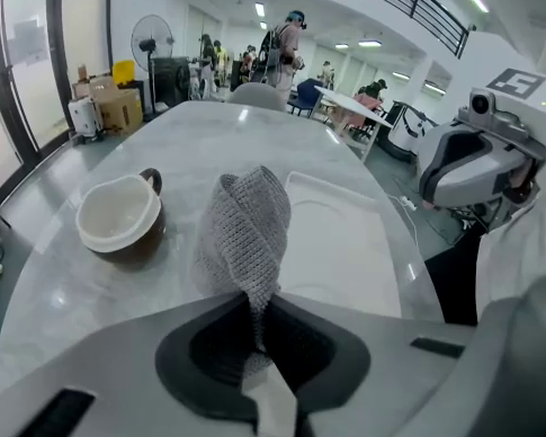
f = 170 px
How far is the cloth at (248, 230) located from the box at (342, 243)? No need to be exact.
Answer:
0.13 m
What is the depth value of the box at (342, 243)? No need to be exact.
Answer:
0.18 m
How much distance separates the camera from the spot at pixel (109, 155)? No need to be exact.
Answer:
0.26 m
How far into the scene is the cloth at (248, 230), counting from the camera? No need to be exact.
Answer:
0.08 m
